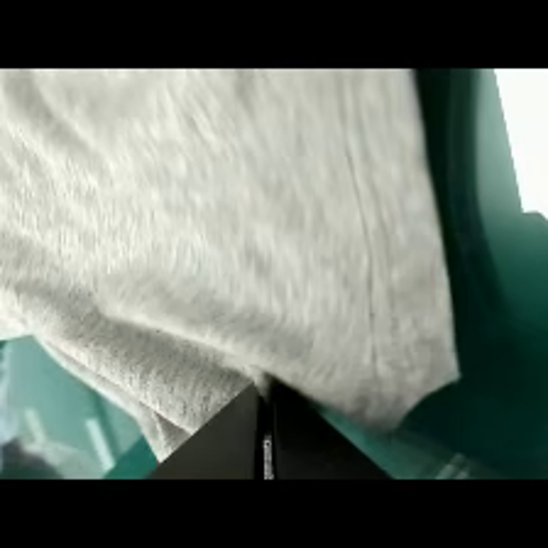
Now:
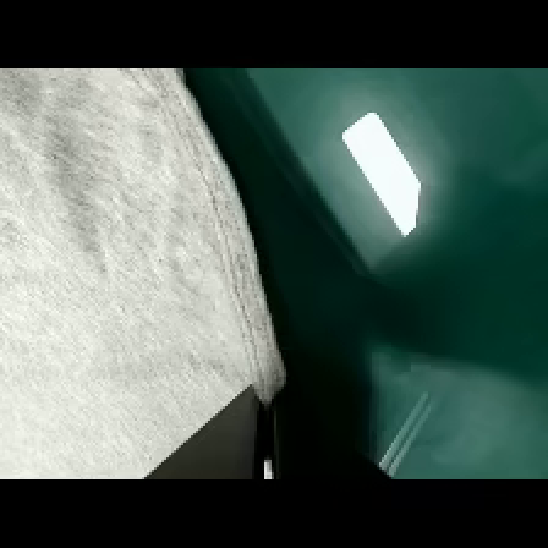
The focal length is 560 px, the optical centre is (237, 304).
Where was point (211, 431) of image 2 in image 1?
on the gripper
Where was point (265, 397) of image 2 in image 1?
on the gripper
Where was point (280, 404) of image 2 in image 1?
on the gripper
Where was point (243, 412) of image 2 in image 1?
on the gripper
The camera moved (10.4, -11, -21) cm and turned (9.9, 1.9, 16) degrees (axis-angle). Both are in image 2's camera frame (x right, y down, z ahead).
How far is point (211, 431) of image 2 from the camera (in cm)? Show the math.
Same point in image 1: it moves with the camera, so can't triangulate
Depth by eye ≈ 12.7 cm
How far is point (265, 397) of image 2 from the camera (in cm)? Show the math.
Same point in image 1: it moves with the camera, so can't triangulate
Depth by eye ≈ 15.1 cm
